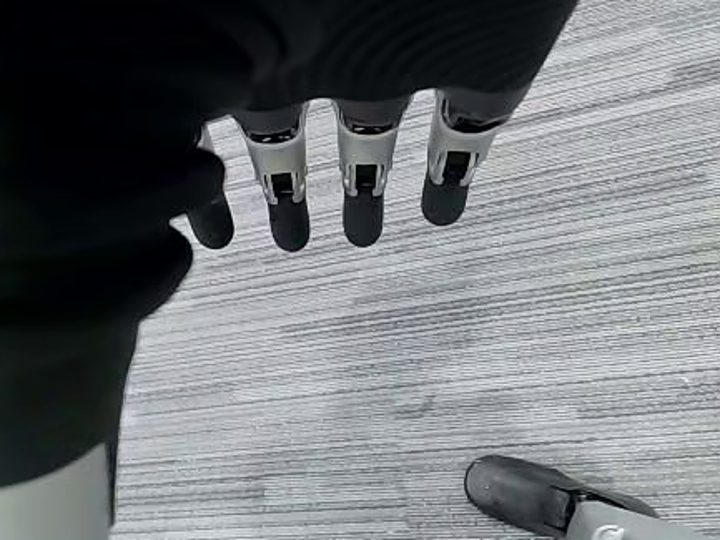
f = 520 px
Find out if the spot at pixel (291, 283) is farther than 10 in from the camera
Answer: Yes
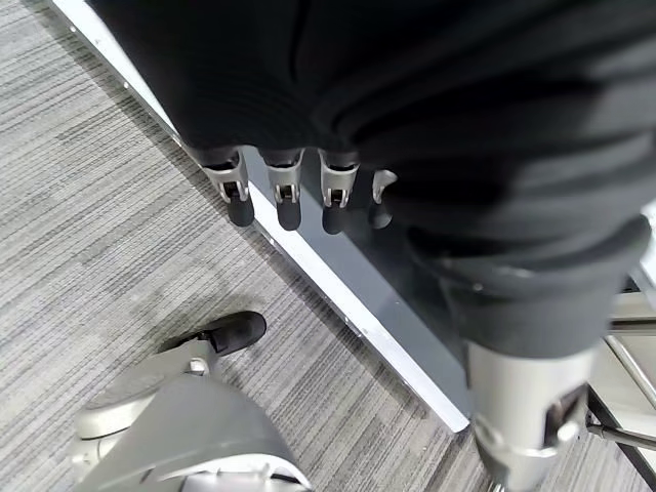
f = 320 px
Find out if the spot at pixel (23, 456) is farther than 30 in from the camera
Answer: No
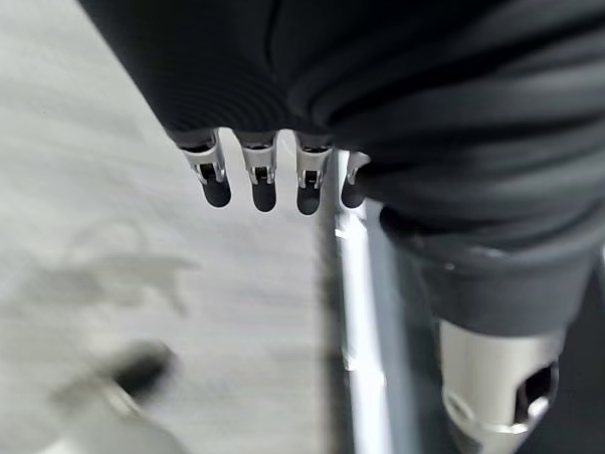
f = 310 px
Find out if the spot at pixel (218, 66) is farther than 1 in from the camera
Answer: Yes
